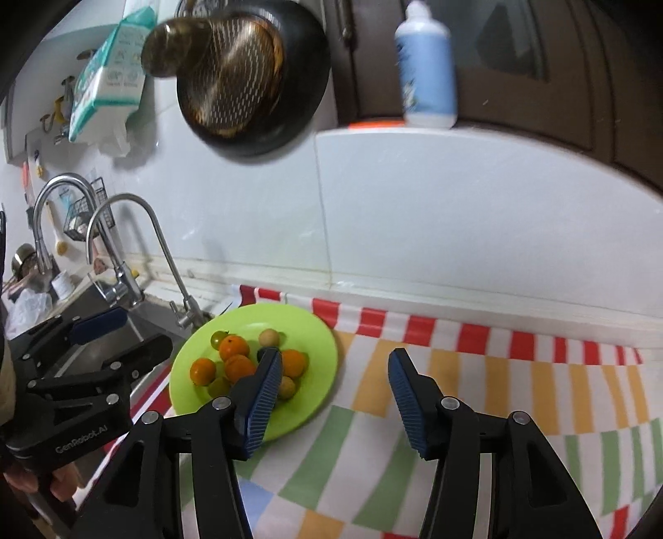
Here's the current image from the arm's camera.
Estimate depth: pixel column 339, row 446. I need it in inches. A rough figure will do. about 8in
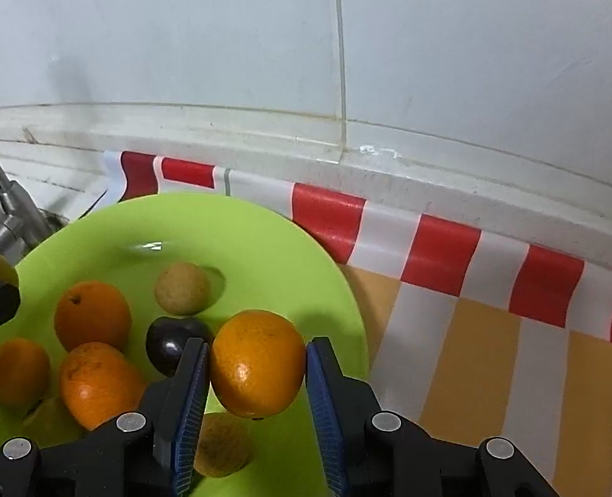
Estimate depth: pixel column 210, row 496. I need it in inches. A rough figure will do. about 5in
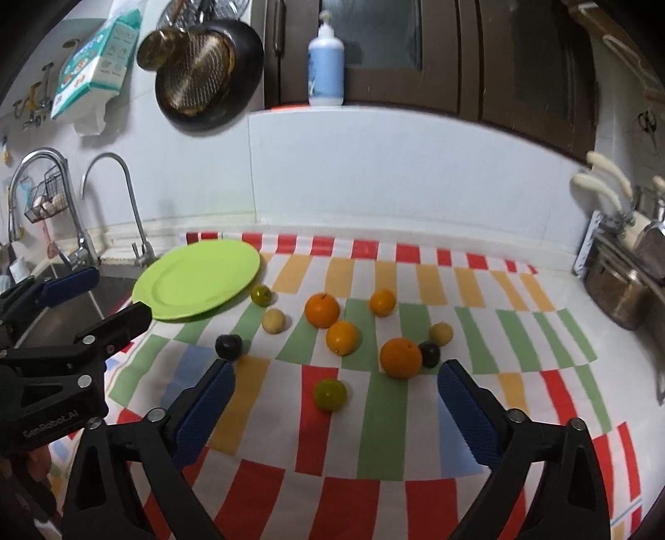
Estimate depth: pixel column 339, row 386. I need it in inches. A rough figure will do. about 8in
